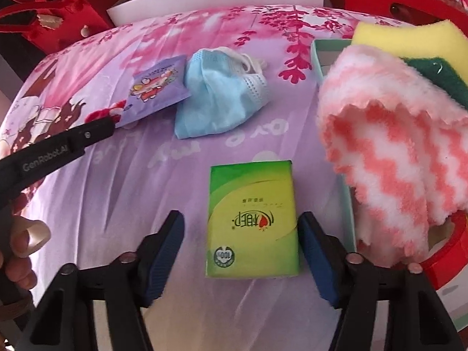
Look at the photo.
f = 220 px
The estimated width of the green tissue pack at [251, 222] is 44 millimeters.
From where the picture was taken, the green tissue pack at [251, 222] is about 104 millimeters away.
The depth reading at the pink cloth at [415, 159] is 70 millimeters.
